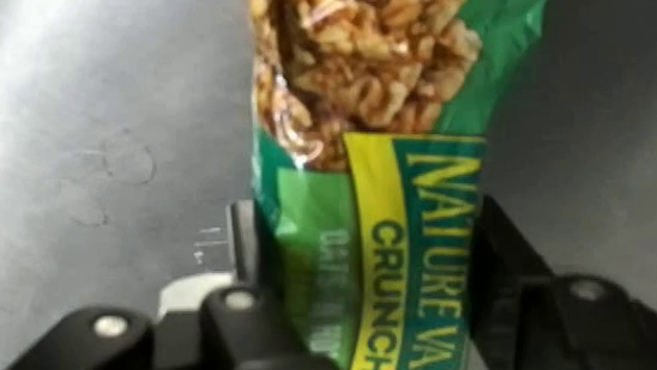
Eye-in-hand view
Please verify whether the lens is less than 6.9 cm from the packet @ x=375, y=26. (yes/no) No
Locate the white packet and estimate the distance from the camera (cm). There isn't a white packet in this view.
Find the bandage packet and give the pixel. I don't see a bandage packet.
